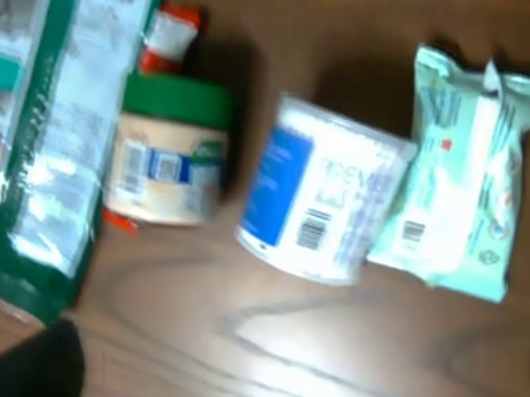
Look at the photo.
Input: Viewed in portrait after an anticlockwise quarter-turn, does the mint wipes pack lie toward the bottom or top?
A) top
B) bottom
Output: A
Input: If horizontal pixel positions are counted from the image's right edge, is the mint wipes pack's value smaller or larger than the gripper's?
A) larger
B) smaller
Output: B
